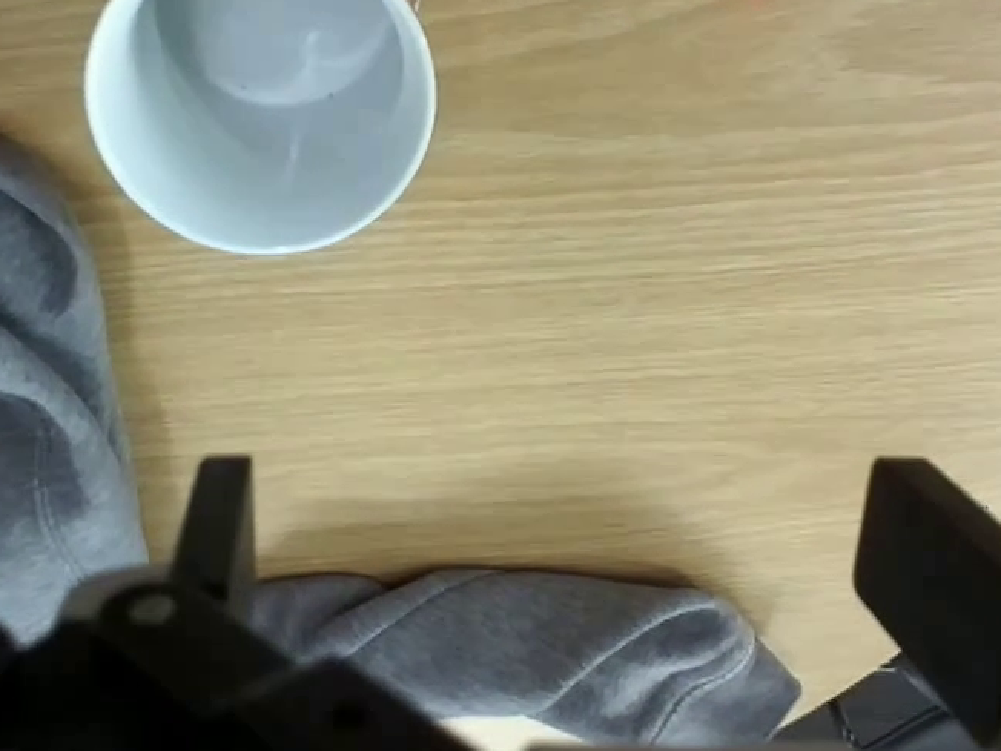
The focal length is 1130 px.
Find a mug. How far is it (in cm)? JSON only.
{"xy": [261, 65], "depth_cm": 37.9}
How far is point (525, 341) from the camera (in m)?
0.456
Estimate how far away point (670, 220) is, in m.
0.420
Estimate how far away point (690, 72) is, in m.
0.384
